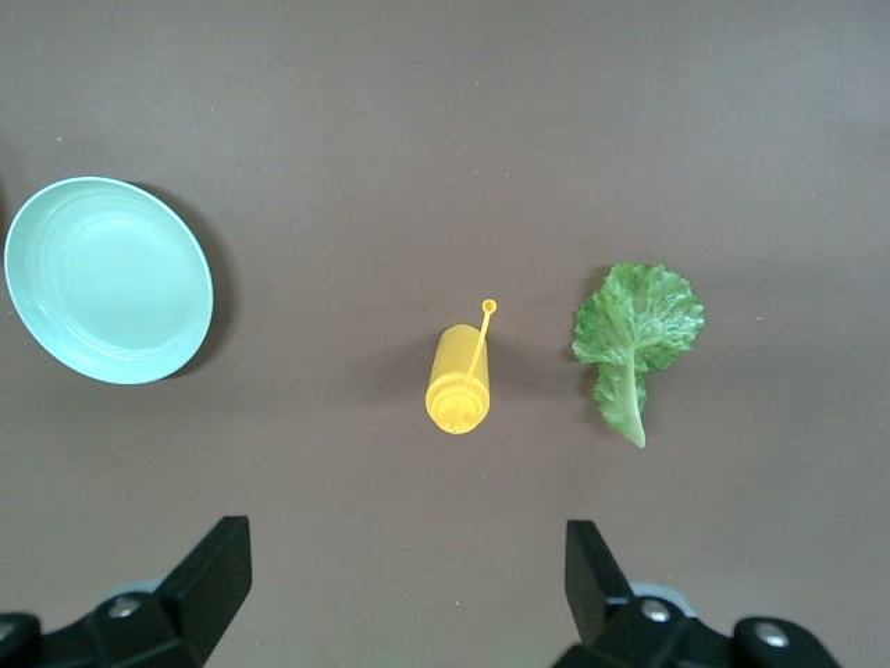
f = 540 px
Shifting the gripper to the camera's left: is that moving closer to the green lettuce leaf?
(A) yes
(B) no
(B)
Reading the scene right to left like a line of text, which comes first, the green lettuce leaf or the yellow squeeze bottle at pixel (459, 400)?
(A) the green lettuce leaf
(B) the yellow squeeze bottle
(A)
